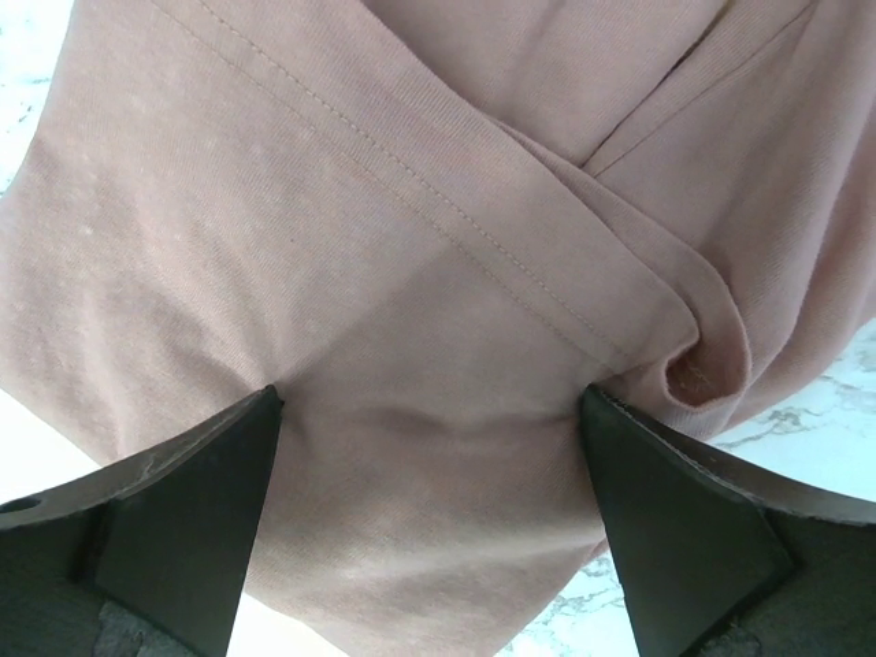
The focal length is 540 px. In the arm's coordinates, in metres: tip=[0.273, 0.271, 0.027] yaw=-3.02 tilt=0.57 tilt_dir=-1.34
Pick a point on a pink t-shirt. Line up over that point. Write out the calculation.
Pink t-shirt: pixel (344, 205)
Where the gripper would land: (428, 404)
Offset right in the picture ≈ -0.020 m
Offset up in the picture ≈ 0.055 m
Picture right, in the arm's axes = (cos(yaw), sin(yaw)) = (cos(-3.02), sin(-3.02)) = (-0.993, -0.121)
Picture up, in the arm's axes = (-sin(yaw), cos(yaw)) = (0.121, -0.993)
Move = offset right × picture right + offset up × picture up = -0.020 × (-0.993, -0.121) + 0.055 × (0.121, -0.993) = (0.027, -0.052) m
Target = tip + move = (0.273, 0.271) + (0.027, -0.052) = (0.300, 0.219) m
Length of the move = √(0.027² + (-0.052)²) = 0.059 m
Lined up before the move (within 0.02 m)? 0.059 ≥ 0.02, so no
